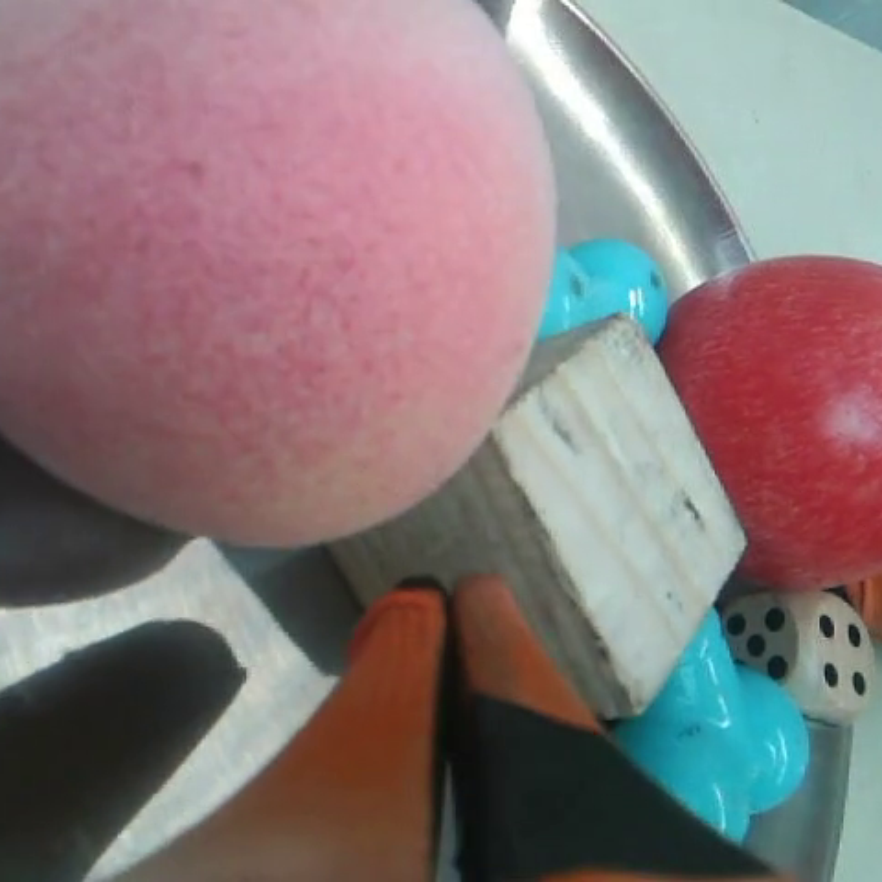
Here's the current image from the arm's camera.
1. Could you tell me the width of the die near (807, 642)?
(A) 2 centimetres
(B) 4 centimetres
(B)
2. How far off is the pink ball near (219, 247) from the red ball near (824, 375)?
(A) 15 centimetres
(B) 7 centimetres
(A)
